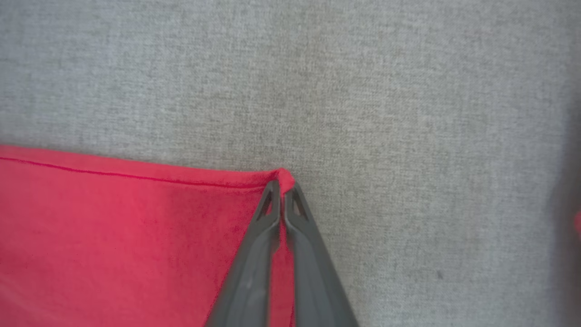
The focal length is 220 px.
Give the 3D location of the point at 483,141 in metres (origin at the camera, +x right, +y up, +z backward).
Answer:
(0.086, 0.010, -0.097)

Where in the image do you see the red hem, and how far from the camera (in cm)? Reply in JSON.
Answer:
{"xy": [113, 226], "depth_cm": 9.3}

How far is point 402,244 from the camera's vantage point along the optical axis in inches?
3.85

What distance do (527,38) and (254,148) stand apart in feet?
0.45

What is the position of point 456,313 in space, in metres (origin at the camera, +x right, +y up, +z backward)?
(0.078, -0.070, -0.100)

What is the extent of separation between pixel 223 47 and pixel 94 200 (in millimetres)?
86

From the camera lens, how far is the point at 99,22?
0.10 m

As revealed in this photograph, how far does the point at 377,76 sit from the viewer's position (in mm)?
96

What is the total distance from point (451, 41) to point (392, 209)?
79 millimetres

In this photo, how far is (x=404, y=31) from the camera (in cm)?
9.6

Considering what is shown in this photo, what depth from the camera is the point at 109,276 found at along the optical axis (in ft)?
0.31

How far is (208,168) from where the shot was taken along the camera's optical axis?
0.10 meters

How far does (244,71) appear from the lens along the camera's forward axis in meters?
0.10

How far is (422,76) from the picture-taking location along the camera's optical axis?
0.315ft

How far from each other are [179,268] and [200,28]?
10.4 cm
